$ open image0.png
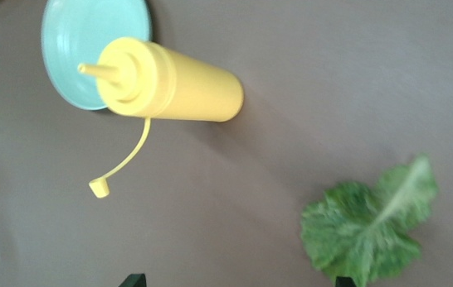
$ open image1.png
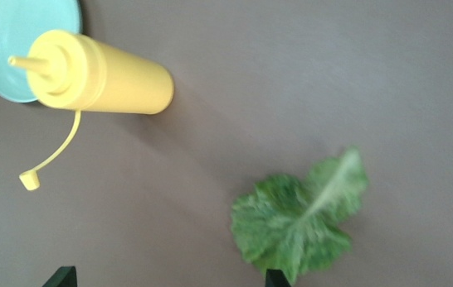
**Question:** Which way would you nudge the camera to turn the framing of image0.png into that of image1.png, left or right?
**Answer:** right

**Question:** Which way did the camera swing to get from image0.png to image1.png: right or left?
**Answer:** right

